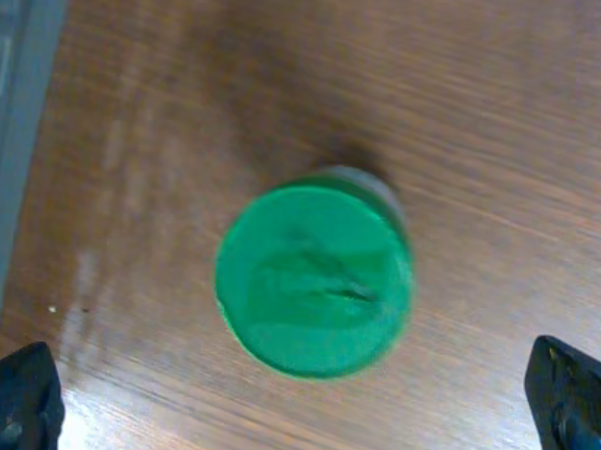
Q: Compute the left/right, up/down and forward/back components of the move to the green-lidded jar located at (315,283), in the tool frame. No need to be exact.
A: Right 7 mm / down 21 mm / forward 56 mm.
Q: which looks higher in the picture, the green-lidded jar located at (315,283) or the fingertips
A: The green-lidded jar located at (315,283).
